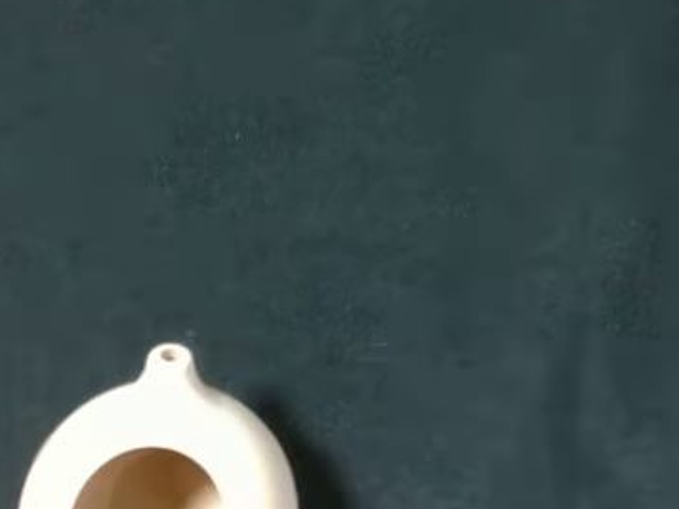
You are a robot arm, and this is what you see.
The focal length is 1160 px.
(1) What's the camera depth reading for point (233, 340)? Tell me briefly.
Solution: Roughly 42.3 centimeters from the viewpoint.
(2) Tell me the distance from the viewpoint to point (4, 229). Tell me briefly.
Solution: Estimated at 42.6 centimeters.
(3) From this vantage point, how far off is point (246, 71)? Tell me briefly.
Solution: Looks like 43.6 centimeters.
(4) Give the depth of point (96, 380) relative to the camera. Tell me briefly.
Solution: Approximately 41.9 centimeters.
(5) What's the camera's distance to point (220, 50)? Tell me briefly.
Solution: Depth: 43.7 centimeters.
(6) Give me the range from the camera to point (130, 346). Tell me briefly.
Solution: That's 42.1 centimeters.
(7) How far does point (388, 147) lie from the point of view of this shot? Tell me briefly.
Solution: The depth is 43.4 centimeters.
